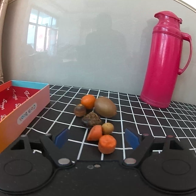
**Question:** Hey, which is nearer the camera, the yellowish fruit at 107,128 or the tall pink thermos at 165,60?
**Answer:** The yellowish fruit

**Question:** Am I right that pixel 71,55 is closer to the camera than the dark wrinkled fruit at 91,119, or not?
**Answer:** Nope

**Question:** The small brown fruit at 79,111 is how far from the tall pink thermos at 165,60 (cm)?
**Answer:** Approx. 33 cm

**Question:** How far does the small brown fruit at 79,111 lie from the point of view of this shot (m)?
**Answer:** Approx. 0.27 m

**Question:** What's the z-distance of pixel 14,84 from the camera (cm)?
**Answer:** Approx. 31 cm

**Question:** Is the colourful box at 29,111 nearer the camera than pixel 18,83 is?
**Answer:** Yep

